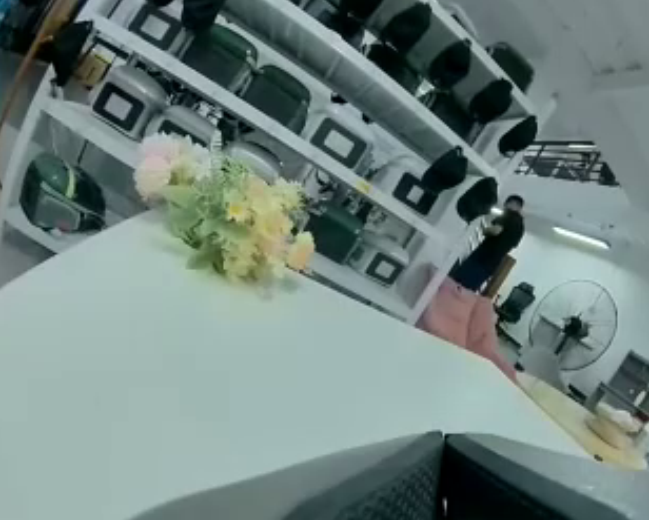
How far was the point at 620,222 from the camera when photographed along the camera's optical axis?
3182mm

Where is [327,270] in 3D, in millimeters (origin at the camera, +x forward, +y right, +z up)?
(1525, 13, -49)

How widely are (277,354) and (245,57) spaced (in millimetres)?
1441

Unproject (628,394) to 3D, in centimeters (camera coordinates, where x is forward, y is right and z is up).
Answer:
(267.3, 386.7, -182.2)

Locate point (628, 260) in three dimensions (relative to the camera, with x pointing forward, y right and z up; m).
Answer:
(3.310, 4.457, 0.075)

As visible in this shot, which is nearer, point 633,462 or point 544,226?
point 633,462

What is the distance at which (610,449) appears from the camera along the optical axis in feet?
2.009

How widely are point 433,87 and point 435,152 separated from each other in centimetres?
36.4

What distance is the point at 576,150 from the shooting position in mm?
4323

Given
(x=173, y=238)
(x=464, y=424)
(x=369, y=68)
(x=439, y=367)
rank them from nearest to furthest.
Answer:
(x=464, y=424) < (x=173, y=238) < (x=439, y=367) < (x=369, y=68)

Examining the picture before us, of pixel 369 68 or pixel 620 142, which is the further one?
pixel 620 142

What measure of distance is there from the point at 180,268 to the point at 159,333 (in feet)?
0.419

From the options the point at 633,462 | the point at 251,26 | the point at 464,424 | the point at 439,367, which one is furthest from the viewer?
the point at 251,26

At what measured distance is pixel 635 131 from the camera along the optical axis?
6.010ft

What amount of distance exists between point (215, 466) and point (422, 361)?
0.400 meters

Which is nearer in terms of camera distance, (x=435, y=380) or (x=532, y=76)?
(x=435, y=380)

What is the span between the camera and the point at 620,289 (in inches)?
130.25

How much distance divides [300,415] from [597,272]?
215.42 inches

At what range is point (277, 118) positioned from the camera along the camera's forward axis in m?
1.481

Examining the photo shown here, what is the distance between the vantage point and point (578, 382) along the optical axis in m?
3.411

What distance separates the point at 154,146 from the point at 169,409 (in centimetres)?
34.7

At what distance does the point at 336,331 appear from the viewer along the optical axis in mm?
441

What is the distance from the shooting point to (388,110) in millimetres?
1532
